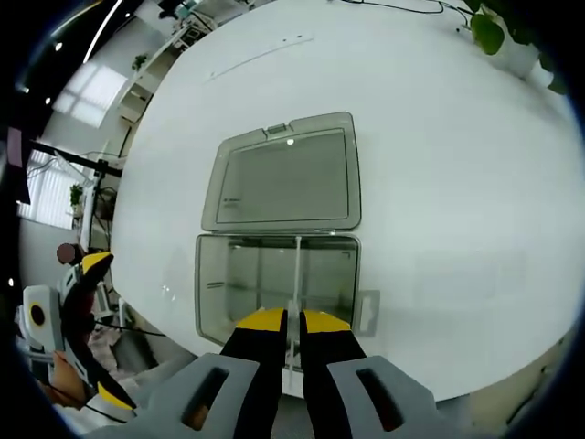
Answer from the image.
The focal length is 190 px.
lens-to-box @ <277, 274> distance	193 millimeters
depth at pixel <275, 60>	258 millimeters
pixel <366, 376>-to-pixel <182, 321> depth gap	194 millimeters
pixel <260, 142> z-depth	199 millimeters
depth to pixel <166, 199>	303 millimeters
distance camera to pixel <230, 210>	194 millimeters
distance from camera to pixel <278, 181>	182 millimeters
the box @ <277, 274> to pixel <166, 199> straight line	263 millimeters
